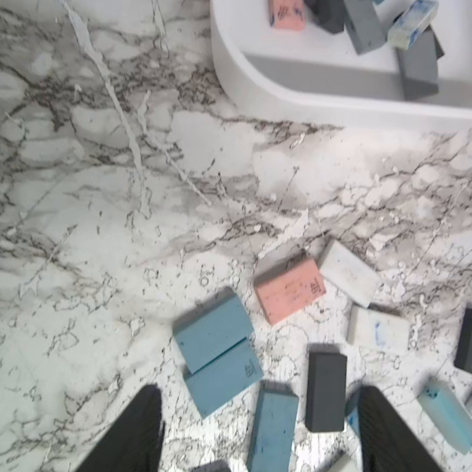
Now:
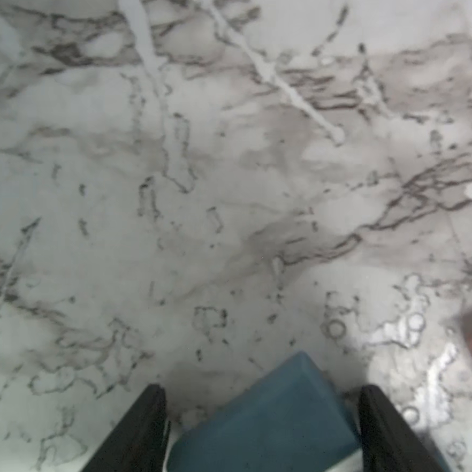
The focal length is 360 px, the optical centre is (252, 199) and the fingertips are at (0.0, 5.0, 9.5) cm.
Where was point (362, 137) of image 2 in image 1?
[218, 205]
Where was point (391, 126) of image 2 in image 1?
[228, 202]
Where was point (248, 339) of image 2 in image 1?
[166, 284]
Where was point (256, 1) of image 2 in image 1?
[182, 152]
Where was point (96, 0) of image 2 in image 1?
[120, 142]
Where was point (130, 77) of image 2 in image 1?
[130, 172]
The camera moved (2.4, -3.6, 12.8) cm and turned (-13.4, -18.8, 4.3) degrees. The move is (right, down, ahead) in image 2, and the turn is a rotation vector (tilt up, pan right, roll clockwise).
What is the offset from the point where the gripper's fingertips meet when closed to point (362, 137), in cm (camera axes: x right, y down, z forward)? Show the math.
Match in image 1: (218, 205)
Lens distortion: small, but non-square pixels can throw off triangulation
Depth ≈ 8.2 cm
Right of the camera = (x − centre x) × depth / focal length = (362 − 252) × 8.2 / 360 = 2.5 cm
Down from the camera = (y − centre y) × depth / focal length = (137 − 199) × 8.2 / 360 = -1.4 cm
From the fingertips = (right, down, depth) − fingertips = (2.5, -1.4, 8.2) − (0.0, 5.0, 9.5) = (2.5, -6.4, -1.3) cm
Between the fingers? no
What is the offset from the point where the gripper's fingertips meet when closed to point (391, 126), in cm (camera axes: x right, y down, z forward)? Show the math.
Match in image 1: (228, 202)
Lens distortion: small
With the camera's turn undone = (228, 202) rotated by (13.4, 18.8, -4.3) degrees = (347, 112)
Disparity in x = 347 − 391 = -44 px
Pixels from centre = 347 − 252 = 95 px
Depth = (focal length × move right − pixels from centre × move ahead) / disparity = (360 × 2.4 − 95 × 12.8) / (-44) = (864 − 1216) / (-44) = -352 / (-44) = 8.0 cm
Right of the camera = (x − centre x) × depth / focal length = (391 − 252) × 8.0 / 360 = 3.1 cm
Down from the camera = (y − centre y) × depth / focal length = (126 − 199) × 8.0 / 360 = -1.6 cm
From the fingertips = (right, down, depth) − fingertips = (3.1, -1.6, 8.0) − (0.0, 5.0, 9.5) = (3.1, -6.6, -1.5) cm
Between the fingers? no
